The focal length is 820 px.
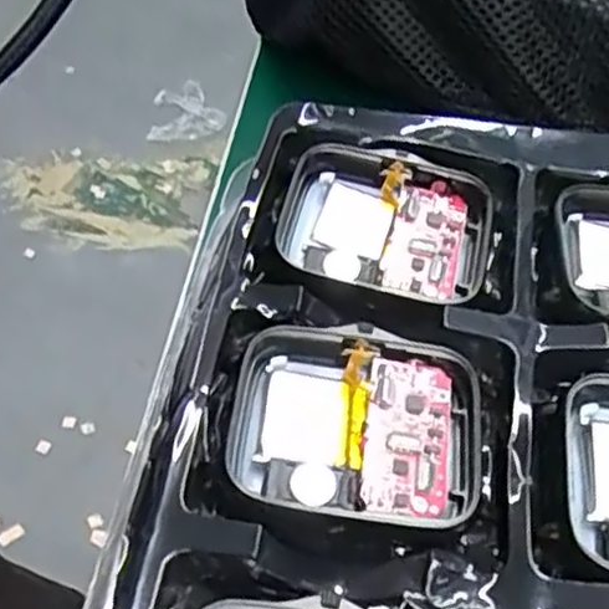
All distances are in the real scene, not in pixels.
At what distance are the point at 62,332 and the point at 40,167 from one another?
0.313 m

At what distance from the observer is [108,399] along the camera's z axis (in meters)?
1.125

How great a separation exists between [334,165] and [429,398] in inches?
2.45

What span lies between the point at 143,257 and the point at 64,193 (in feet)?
0.614

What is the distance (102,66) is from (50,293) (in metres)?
0.509

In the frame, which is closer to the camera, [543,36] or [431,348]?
[431,348]

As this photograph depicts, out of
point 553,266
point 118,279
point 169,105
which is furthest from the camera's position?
point 169,105

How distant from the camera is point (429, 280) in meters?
0.169

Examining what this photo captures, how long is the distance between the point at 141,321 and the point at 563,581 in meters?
1.077

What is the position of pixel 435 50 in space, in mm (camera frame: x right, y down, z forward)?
(53, -102, 336)

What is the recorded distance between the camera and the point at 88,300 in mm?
1185

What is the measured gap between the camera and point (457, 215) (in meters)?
0.178

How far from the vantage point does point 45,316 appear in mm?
1172

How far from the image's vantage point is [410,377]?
150 millimetres

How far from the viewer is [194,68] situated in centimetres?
153.0

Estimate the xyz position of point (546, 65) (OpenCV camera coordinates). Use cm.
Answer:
(9.4, -9.3, 32.7)

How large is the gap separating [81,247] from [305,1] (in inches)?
36.82

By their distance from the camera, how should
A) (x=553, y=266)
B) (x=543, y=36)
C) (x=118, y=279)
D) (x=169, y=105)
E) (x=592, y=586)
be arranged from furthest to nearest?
(x=169, y=105)
(x=118, y=279)
(x=543, y=36)
(x=553, y=266)
(x=592, y=586)

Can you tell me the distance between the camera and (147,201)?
129.3 cm

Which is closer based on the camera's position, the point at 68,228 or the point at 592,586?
the point at 592,586

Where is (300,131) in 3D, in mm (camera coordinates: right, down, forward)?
(-1, -39, 188)

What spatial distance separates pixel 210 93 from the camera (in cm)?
148.8
